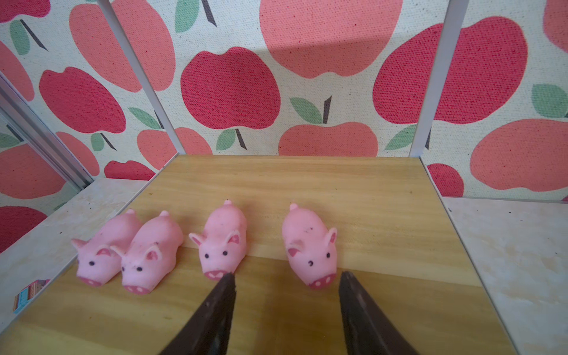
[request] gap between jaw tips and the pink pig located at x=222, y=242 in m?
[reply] My estimate: 0.052 metres.
